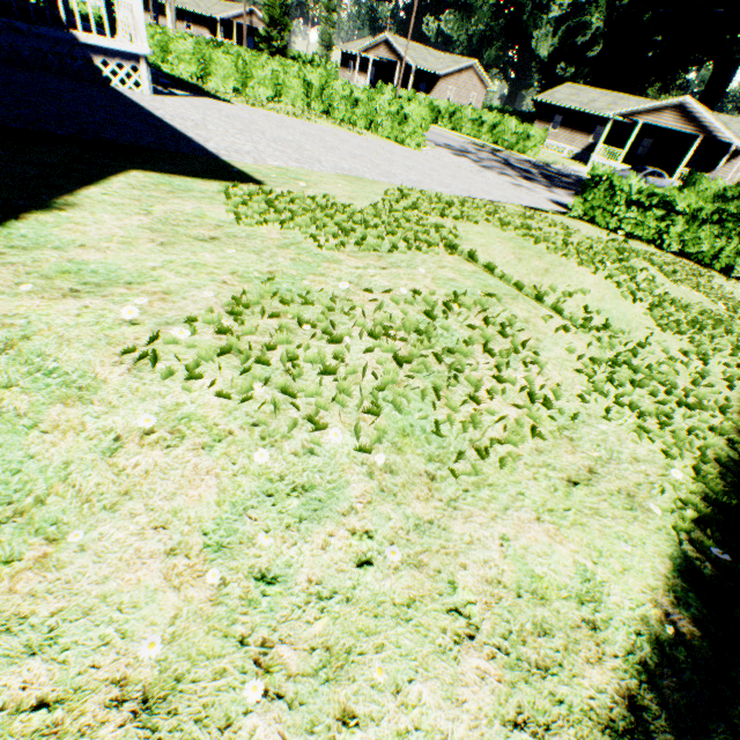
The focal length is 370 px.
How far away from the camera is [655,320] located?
5.26 m

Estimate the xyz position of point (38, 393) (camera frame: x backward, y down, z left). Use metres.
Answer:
(-1.80, 0.12, 1.62)

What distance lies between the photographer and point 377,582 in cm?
172

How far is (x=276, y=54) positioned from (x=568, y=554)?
6653 centimetres

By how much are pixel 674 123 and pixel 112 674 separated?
1838 inches

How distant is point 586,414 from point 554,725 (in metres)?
2.30

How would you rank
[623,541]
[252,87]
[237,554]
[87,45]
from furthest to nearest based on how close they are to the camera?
[252,87], [87,45], [623,541], [237,554]

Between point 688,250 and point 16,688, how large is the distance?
59.5ft

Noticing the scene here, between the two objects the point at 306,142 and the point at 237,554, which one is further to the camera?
the point at 306,142

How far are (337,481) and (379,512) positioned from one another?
0.92 feet

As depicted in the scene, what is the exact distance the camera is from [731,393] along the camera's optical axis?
4098 millimetres

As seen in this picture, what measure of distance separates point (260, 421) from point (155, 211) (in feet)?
9.50

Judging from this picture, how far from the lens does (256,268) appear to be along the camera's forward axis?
308 cm

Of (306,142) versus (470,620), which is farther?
(306,142)

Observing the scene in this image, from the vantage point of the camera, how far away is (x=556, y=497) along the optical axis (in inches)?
94.0

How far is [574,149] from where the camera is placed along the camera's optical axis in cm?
4216

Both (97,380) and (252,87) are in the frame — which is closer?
(97,380)

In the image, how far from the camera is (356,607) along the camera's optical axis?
1606mm

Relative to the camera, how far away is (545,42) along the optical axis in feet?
168

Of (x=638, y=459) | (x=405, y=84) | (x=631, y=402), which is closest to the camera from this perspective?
(x=638, y=459)

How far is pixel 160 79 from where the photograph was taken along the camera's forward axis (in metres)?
12.0

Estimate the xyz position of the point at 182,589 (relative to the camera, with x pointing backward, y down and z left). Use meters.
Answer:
(-1.50, 0.89, 0.76)

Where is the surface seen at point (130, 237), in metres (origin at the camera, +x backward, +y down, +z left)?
(-3.04, -1.09, 1.97)
